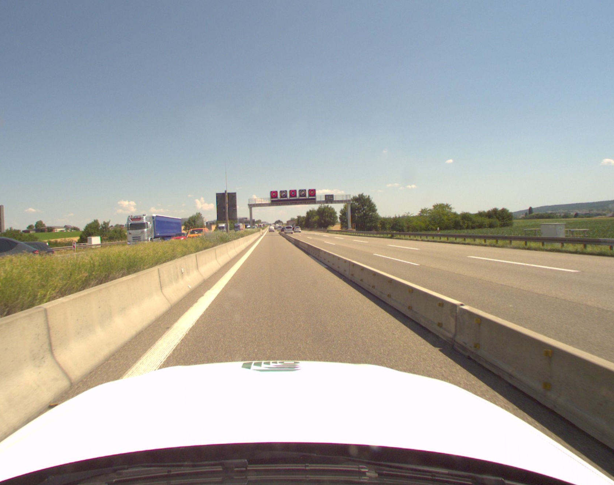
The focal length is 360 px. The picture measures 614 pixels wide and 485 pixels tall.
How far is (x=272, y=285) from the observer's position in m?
9.42

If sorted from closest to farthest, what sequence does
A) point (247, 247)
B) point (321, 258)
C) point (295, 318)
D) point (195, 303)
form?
point (295, 318) → point (195, 303) → point (321, 258) → point (247, 247)

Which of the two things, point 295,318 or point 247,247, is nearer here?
point 295,318

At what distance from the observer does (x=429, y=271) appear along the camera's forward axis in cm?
1243

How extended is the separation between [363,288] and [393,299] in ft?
6.70

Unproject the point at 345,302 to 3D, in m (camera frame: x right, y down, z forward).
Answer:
(0.72, 1.19, 7.38)

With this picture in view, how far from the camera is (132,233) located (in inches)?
1568

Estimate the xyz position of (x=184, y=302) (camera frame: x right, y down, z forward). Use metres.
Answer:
(-2.59, 1.24, 7.25)

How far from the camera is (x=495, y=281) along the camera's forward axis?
1023 cm

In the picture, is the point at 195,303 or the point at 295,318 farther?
the point at 195,303

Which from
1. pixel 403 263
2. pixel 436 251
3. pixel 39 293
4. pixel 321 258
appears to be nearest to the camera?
pixel 39 293

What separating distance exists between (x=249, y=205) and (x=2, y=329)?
69.2 m

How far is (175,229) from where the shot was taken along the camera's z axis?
51627mm

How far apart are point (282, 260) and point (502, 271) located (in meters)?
8.73

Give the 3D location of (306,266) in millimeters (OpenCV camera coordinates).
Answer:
(-110, 923, 14035)

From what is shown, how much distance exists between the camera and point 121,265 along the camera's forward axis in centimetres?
647

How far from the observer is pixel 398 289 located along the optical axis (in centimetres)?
673

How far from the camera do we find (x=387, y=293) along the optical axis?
6.93 m

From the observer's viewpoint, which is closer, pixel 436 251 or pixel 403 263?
pixel 403 263

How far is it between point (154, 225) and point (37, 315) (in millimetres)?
42947

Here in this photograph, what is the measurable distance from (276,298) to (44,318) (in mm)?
4947

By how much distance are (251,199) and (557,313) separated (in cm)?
6666

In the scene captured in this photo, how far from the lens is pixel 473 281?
33.3ft
